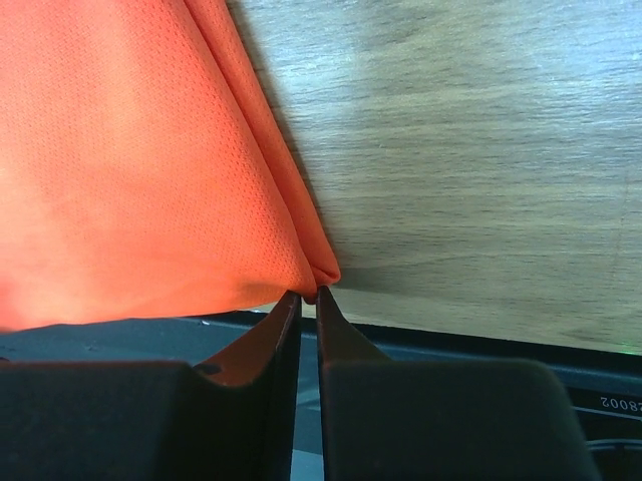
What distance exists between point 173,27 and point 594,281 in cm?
14.3

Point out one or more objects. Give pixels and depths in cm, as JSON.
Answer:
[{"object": "wood table", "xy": [482, 150], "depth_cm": 10.7}]

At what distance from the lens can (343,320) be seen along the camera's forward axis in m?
0.108

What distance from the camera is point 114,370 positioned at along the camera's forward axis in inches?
1.34

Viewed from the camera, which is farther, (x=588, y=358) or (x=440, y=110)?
(x=588, y=358)

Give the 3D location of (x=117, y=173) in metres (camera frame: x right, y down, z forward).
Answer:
(-0.070, -0.024, 0.134)

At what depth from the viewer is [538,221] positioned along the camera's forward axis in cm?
11.5

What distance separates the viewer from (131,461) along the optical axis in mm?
31

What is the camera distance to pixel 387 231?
0.434 feet

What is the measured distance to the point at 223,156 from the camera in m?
0.118

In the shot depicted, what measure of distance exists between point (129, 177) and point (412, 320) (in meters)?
0.117

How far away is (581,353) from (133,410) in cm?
16.2

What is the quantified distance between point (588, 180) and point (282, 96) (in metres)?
0.086

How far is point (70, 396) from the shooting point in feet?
0.107

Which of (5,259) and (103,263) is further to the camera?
(5,259)

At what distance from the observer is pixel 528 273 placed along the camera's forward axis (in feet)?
0.419

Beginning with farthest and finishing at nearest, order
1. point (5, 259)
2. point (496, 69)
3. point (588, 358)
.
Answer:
point (5, 259)
point (588, 358)
point (496, 69)

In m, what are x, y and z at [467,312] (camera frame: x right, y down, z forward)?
(0.054, 0.026, 0.146)
